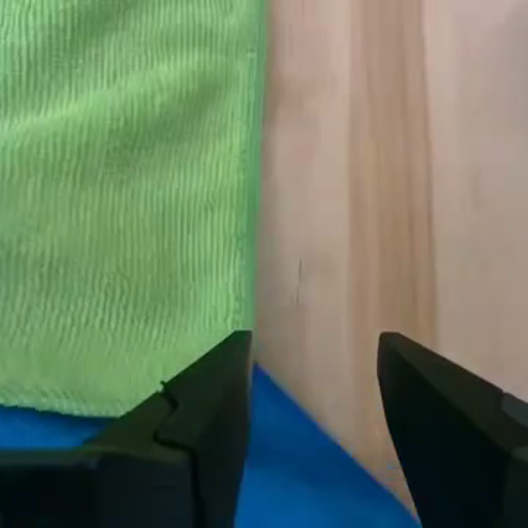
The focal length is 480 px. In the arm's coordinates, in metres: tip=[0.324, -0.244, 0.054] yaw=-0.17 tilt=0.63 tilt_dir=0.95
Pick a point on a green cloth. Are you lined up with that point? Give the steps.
Green cloth: at (30, 129)
Spot straight below the gripper: (263, 356)
Error right in the picture ≈ -0.074 m
Error up in the picture ≈ 0.066 m
Picture right, in the arm's axes = (cos(yaw), sin(yaw)) = (cos(-0.17), sin(-0.17)) = (0.986, -0.169)
Picture up, in the arm's axes = (-sin(yaw), cos(yaw)) = (0.169, 0.986)
Move = error right · picture right + error up · picture up = -0.074 · (0.986, -0.169) + 0.066 · (0.169, 0.986) = (-0.062, 0.078) m
Target = tip + move = (0.324, -0.244) + (-0.062, 0.078) = (0.262, -0.166) m
Distance to move = √((-0.062)² + 0.078²) = 0.100 m
Lined up (within 0.02 m)? 0.100 ≥ 0.02, so no
